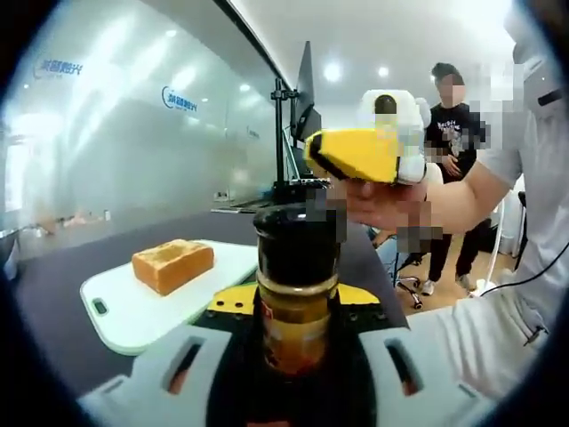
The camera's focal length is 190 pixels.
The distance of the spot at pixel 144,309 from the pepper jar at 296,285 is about 179 mm.
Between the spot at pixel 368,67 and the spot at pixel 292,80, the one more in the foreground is the spot at pixel 368,67.
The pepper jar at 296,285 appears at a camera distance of 72 mm.
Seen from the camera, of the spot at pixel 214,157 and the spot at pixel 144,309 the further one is the spot at pixel 214,157.
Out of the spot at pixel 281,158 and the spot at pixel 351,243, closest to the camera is the spot at pixel 351,243.
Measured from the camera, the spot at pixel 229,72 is 1014 mm away.
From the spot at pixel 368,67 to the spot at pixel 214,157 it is 2297 mm.
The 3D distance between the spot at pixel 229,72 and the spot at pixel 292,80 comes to 1582 mm.
